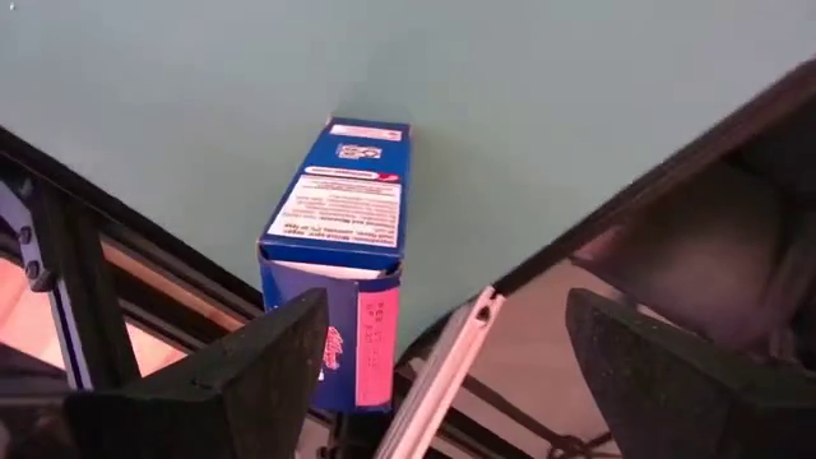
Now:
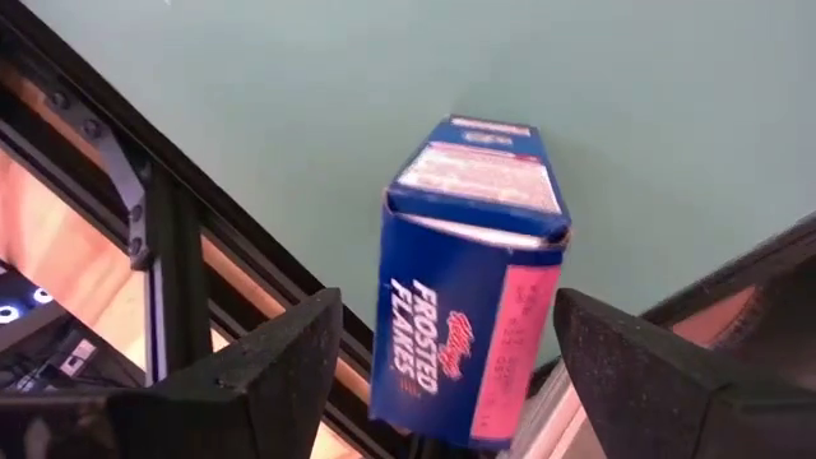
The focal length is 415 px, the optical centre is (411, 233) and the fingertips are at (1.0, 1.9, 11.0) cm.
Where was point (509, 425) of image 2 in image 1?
[385, 393]
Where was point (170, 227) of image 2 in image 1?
[65, 239]
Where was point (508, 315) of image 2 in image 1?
[365, 324]
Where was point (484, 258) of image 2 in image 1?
[339, 288]
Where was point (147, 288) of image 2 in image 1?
[54, 305]
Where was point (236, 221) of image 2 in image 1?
[132, 223]
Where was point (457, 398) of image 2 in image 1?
[340, 381]
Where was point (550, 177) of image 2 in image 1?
[401, 200]
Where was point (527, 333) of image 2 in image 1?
[383, 333]
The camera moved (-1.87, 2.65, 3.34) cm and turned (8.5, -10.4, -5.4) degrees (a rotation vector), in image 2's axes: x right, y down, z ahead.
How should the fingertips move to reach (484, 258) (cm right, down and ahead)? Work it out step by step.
Match in image 1: (339, 288)
Lens distortion: small
Without the rotation = (339, 288) rotated by (-8.5, 10.4, 5.4) degrees = (406, 347)
Parallax in y = 347 - 258 = 89 px
Pixels from centre = 347 - 233 = 114 px
Depth = (focal length * move down - pixels from centre * move ahead) / parallax = (415 * 2.65 - 114 * 3.34) / 89 = (1099.75 - 380.76) / 89 = 718.99 / 89 = 8.1 cm
Right of the camera = (x - centre x) * depth / focal length = (484 - 411) * 8.1 / 415 = 1.4 cm
Down from the camera = (y - centre y) * depth / focal length = (258 - 233) * 8.1 / 415 = 0.5 cm
Offset = (right, down, depth) - fingertips = (1.4, 0.5, 8.1) - (1.0, 1.9, 11.0) = (0.4, -1.4, -2.9) cm
Between the fingers? no
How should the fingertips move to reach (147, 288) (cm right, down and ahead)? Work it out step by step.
Match in image 1: (54, 305)
Lens distortion: small
Without the rotation = (54, 305) rotated by (-8.5, 10.4, 5.4) degrees = (153, 329)
Parallax in y = 329 - 288 = 41 px
Pixels from centre = 329 - 233 = 96 px
Depth = (focal length * move down - pixels from centre * move ahead) / parallax = (415 * 2.65 - 96 * 3.34) / 41 = (1099.75 - 320.64) / 41 = 779.11 / 41 = 19.0 cm
Right of the camera ≈ -12.3 cm
Down from the camera ≈ 2.6 cm
Offset = (right, down, depth) - fingertips = (-12.3, 2.6, 19.0) - (1.0, 1.9, 11.0) = (-13.3, 0.7, 8.0) cm
Between the fingers? no
